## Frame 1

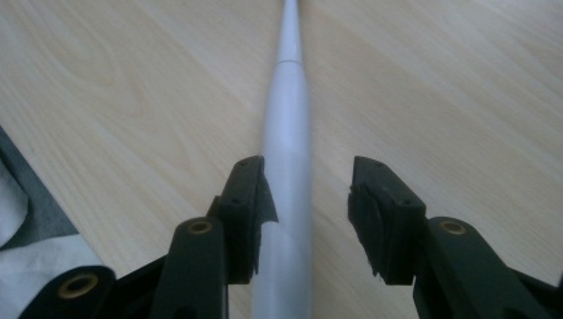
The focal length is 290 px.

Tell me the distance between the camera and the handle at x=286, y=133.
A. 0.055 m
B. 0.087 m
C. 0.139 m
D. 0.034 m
C
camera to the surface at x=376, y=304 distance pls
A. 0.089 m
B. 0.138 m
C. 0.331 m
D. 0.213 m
B
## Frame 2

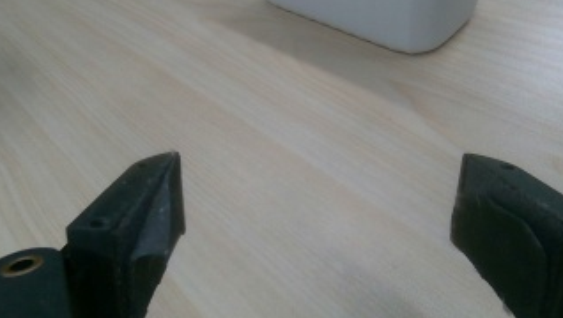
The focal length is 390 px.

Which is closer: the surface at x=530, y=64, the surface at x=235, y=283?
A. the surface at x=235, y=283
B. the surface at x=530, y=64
A
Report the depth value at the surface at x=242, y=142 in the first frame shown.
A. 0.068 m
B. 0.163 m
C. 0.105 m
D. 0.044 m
B
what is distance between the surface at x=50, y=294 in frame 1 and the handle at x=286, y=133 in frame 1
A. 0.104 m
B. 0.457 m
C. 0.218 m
A
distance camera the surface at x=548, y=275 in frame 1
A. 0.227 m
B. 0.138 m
B
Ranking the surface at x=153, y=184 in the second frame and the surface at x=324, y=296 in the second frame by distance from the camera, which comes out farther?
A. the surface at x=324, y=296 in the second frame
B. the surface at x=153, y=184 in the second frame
A
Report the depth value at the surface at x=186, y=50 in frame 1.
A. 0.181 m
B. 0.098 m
A
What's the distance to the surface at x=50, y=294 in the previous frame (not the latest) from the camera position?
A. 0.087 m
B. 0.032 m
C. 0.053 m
C
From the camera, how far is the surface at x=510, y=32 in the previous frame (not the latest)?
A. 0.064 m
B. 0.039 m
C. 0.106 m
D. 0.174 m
D
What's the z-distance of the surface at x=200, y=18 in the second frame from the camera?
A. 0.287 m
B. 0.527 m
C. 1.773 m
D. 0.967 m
A
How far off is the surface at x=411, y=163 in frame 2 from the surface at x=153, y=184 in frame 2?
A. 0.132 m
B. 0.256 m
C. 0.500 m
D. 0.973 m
A
